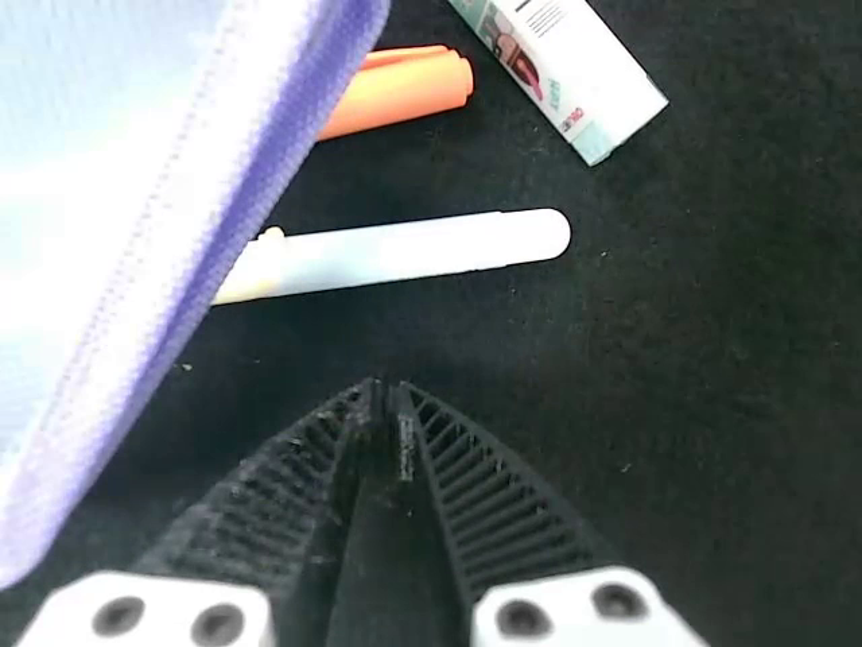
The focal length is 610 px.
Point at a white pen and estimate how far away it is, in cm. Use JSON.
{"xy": [406, 254], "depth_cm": 14.1}
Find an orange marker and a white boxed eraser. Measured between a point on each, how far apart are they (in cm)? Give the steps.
Orange marker: at (389, 95), depth ≈ 14.2 cm
White boxed eraser: at (560, 61), depth ≈ 14.3 cm
Offset across the image ≈ 4.1 cm
Depth offset = 14.3 − 14.2 = 0.1 cm
Total distance = √(offset across the image² + depth offset²) = √(4.1² + 0.1²) = 4.1 cm
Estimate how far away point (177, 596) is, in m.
0.076
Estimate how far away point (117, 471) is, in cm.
14.6
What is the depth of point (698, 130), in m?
0.163
